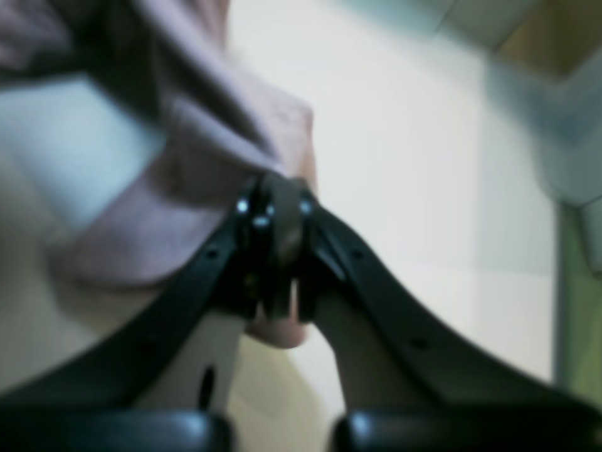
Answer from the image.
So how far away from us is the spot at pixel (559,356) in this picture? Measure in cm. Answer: 35.0 cm
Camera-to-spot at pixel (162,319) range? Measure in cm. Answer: 6.3 cm
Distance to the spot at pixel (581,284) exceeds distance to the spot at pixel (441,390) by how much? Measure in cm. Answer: 36.0 cm
